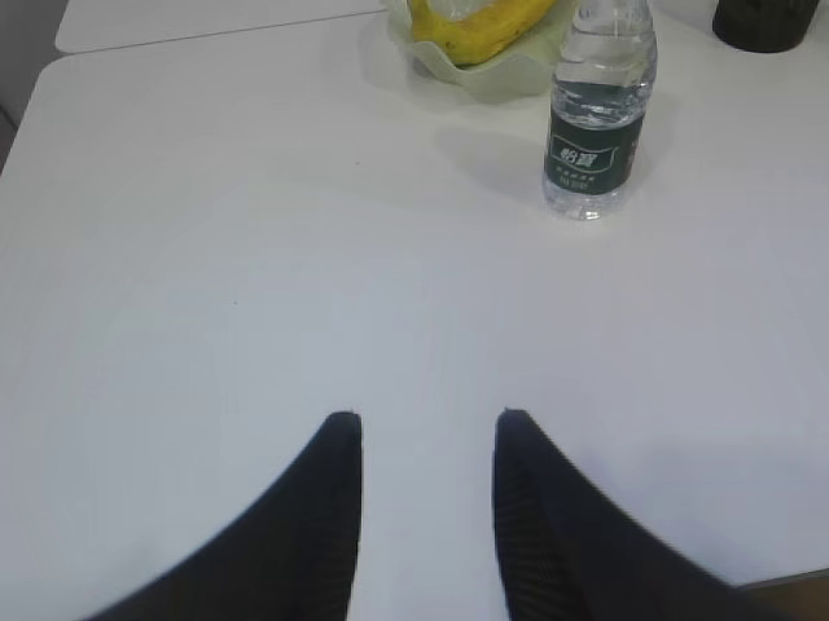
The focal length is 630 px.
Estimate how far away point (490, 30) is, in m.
0.561
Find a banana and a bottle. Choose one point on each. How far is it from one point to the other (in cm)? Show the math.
Banana: pixel (473, 39), depth ≈ 55.4 cm
Bottle: pixel (605, 71), depth ≈ 36.7 cm
Offset in the image plane ≈ 10.9 cm
Depth offset = 55.4 - 36.7 = 18.7 cm
Straight-line distance = √(offset in the image plane² + depth offset²) = √(10.9² + 18.7²) = 21.6 cm
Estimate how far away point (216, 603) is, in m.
0.063
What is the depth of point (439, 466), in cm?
35.0
